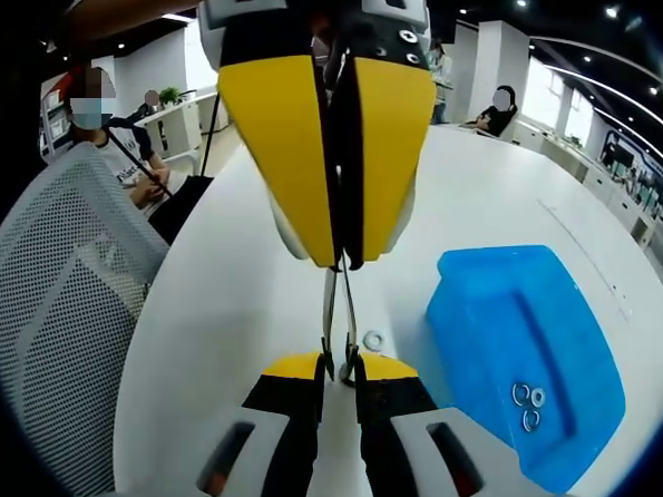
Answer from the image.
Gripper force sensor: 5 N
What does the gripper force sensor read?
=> The gripper force sensor reads 5 N.
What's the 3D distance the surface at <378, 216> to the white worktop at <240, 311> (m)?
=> Approximately 0.145 meters.
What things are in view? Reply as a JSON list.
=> ["gripper", "table", "blue tray", "metal rings", "mesh chair", "people", "plant", "ceiling lights"]
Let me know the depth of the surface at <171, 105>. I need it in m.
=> Approximately 2.440 meters.
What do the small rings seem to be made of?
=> Shiny metal
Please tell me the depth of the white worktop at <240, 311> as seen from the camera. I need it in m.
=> Approximately 0.160 meters.
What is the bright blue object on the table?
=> It is a shallow blue tray or bin.
